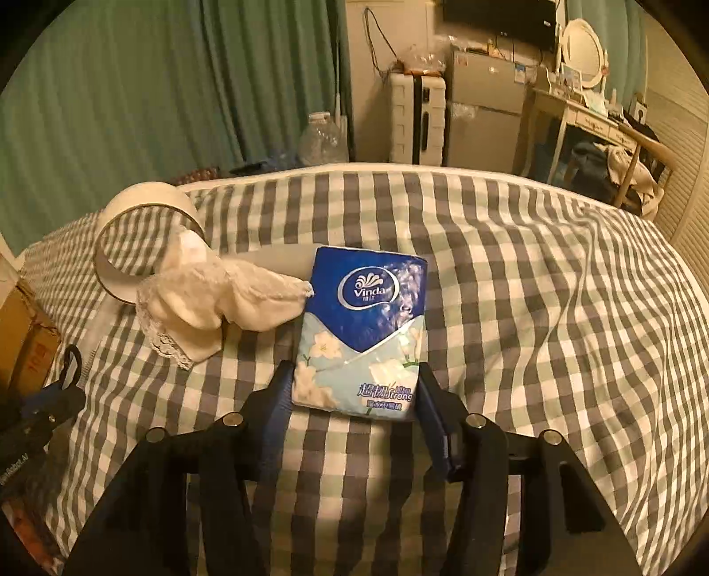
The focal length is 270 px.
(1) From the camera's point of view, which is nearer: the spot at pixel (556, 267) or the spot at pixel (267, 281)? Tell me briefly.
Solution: I'd say the spot at pixel (267, 281).
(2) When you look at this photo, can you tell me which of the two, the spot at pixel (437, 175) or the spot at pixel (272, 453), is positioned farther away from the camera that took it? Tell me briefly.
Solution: The spot at pixel (437, 175) is the more distant one.
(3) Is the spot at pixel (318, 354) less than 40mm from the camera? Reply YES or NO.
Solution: NO
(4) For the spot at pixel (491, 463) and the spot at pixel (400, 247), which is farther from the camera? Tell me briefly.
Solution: I think the spot at pixel (400, 247).
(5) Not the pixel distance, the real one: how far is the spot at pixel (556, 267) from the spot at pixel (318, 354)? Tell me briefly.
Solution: Roughly 132mm in a straight line.
